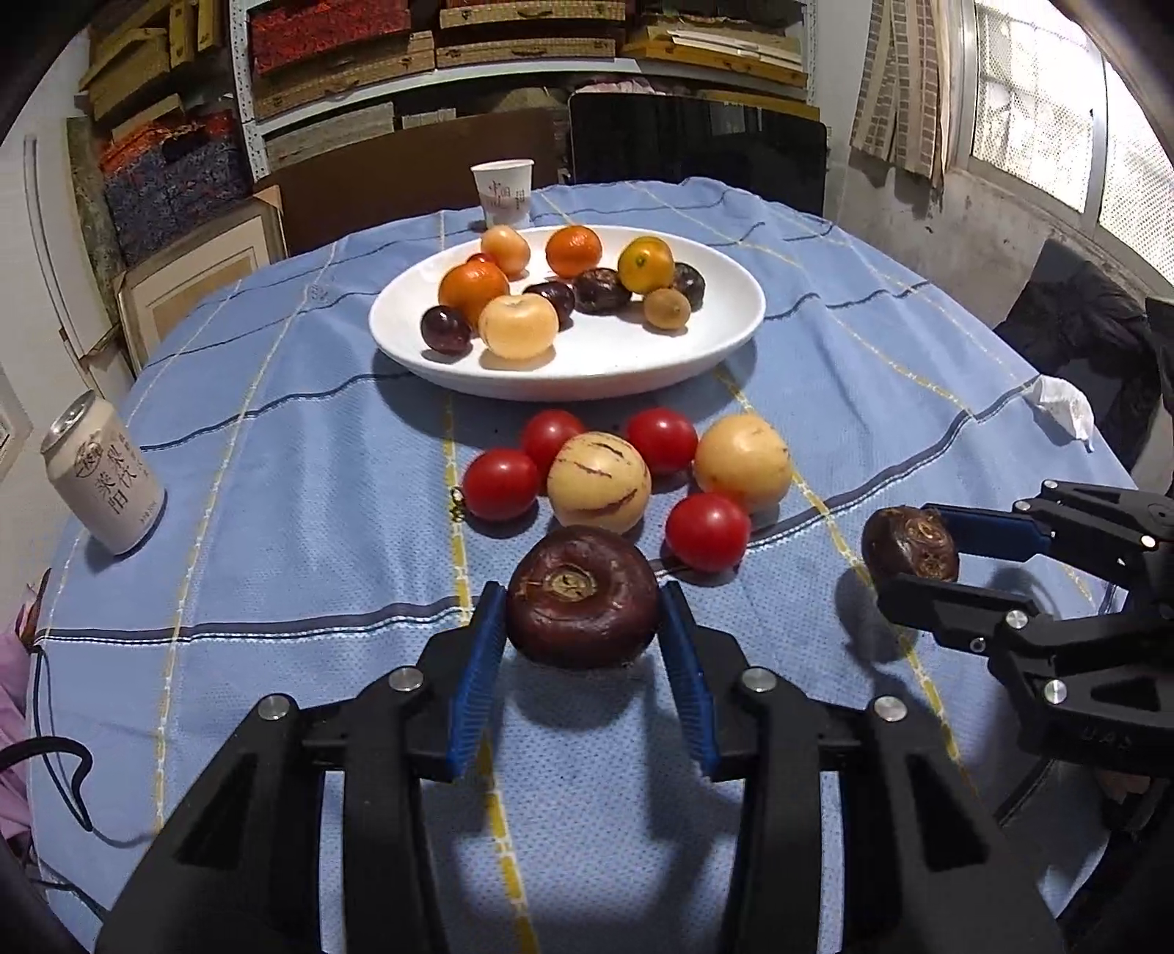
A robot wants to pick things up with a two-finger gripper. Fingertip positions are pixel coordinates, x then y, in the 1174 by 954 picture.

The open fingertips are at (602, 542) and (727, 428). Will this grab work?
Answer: No

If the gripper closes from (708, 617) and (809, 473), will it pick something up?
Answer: No

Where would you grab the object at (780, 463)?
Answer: [[688, 453], [774, 554]]

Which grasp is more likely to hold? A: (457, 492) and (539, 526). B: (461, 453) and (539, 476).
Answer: A

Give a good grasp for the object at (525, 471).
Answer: [[431, 494], [583, 516]]

